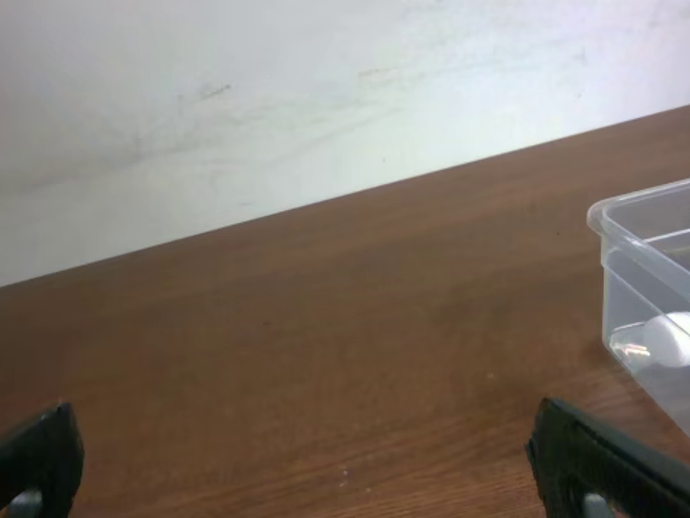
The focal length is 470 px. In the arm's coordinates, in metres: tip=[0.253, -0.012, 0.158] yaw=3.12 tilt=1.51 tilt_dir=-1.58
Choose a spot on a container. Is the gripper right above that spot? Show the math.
Container: pixel (684, 230)
Spot straight below the gripper: below the picture
Offset right in the picture ≈ 0.213 m
Offset up in the picture ≈ 0.190 m
Picture right, in the arm's axes = (cos(yaw), sin(yaw)) = (cos(3.12), sin(3.12)) = (-1.000, 0.022)
Picture up, in the arm's axes = (-sin(yaw), cos(yaw)) = (-0.022, -1.000)
Move = offset right · picture right + offset up · picture up = 0.213 · (-1.000, 0.022) + 0.190 · (-0.022, -1.000) = (-0.217, -0.185) m
Target = tip + move = (0.253, -0.012) + (-0.217, -0.185) = (0.036, -0.197) m
Distance to move = √((-0.217)² + (-0.185)²) = 0.285 m
Lined up (within 0.02 m)? 0.285 ≥ 0.02, so no
